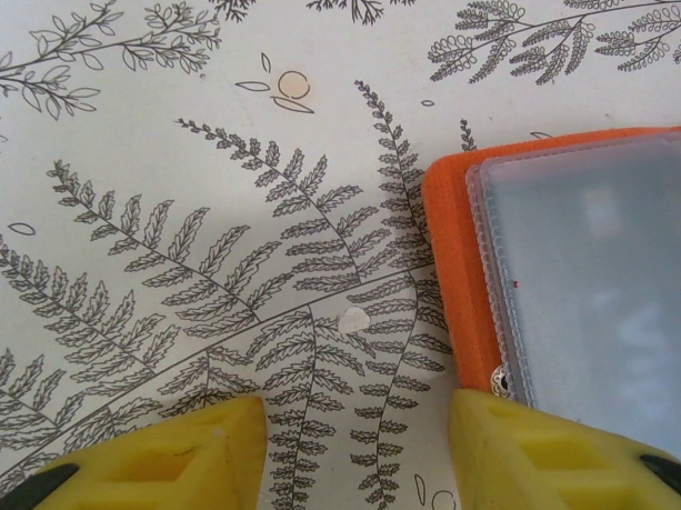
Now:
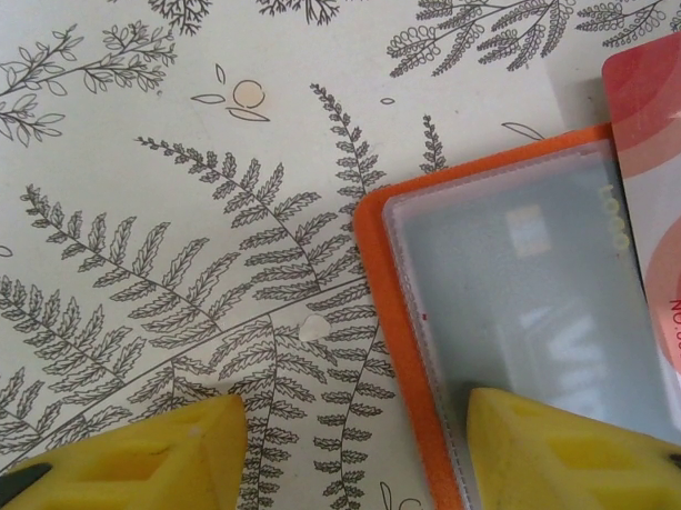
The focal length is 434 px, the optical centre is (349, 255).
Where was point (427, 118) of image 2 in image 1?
[463, 122]
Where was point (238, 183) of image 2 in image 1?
[281, 172]
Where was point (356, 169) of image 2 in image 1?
[397, 166]
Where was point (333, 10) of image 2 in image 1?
[378, 12]
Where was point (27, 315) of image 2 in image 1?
[49, 298]
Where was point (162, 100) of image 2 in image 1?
[205, 83]
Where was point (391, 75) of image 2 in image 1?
[431, 78]
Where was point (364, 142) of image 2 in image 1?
[405, 141]
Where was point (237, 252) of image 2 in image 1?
[278, 241]
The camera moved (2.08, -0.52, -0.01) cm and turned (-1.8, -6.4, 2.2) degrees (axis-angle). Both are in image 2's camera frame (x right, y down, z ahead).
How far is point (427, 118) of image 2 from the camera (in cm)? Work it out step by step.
Match in image 1: (463, 122)
Lens distortion: small
Corrected for the turn = (463, 122) rotated by (1.8, 6.4, -2.2) degrees = (512, 96)
Disparity in x = 512 - 427 = 85 px
Pixels from centre = 512 - 349 = 163 px
Depth = (focal length · move right - pixels from centre · move ahead) / disparity = (434 · 2.08 - 163 · (-0.01)) / 85 = (902.72 - (-1.63)) / 85 = 904.35 / 85 = 10.6 cm
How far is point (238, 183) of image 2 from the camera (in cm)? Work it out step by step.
Match in image 1: (281, 172)
Lens distortion: small
Corrected for the turn = (281, 172) rotated by (1.8, 6.4, -2.2) degrees = (326, 161)
Disparity in x = 326 - 238 = 88 px
Pixels from centre = 326 - 349 = -23 px
Depth = (focal length · move right - pixels from centre · move ahead) / disparity = (434 · 2.08 - (-23) · (-0.01)) / 88 = (902.72 - 0.23) / 88 = 902.49 / 88 = 10.3 cm
